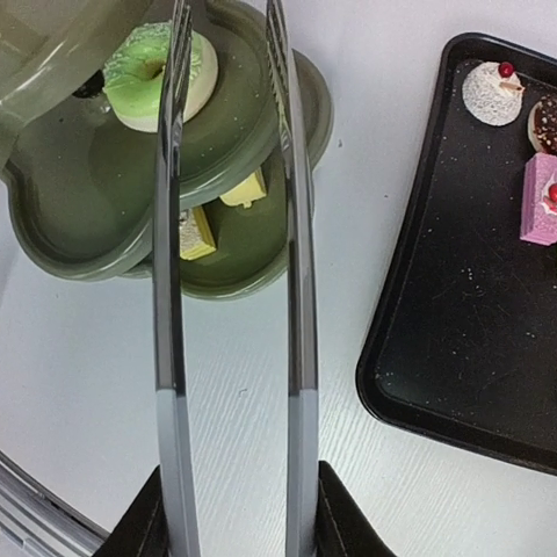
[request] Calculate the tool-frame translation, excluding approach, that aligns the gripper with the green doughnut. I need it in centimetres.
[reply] left 5.9 centimeters, then up 10.5 centimeters
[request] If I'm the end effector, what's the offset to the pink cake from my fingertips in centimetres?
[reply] right 22.6 centimeters, then up 4.2 centimeters, then forward 17.7 centimeters
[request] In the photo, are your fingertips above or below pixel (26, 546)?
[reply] above
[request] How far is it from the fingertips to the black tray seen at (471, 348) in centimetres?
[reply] 25.7 centimeters
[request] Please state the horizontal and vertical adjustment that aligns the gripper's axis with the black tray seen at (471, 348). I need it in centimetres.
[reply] right 18.1 centimeters, then down 8.5 centimeters
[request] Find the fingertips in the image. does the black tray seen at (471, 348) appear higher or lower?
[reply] higher
